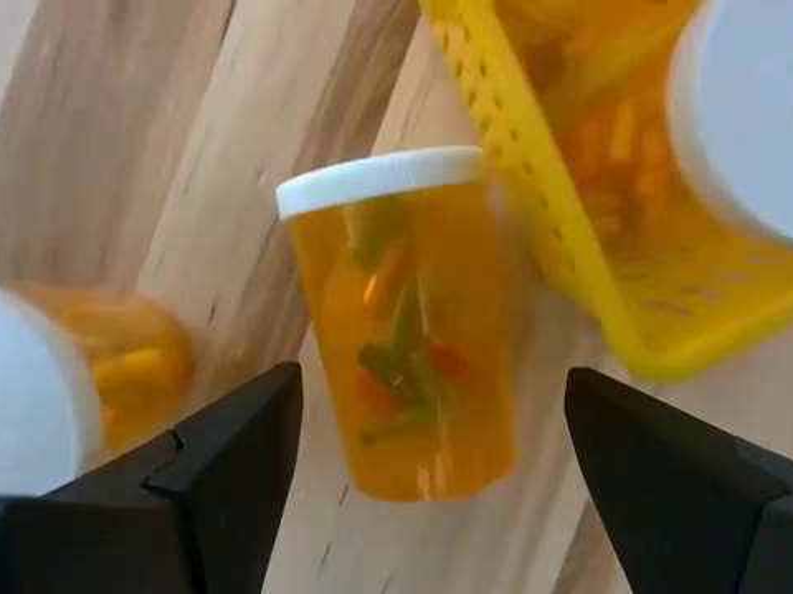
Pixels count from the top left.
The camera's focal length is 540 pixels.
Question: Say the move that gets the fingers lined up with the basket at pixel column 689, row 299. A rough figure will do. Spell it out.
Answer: right: four centimetres; up: two centimetres

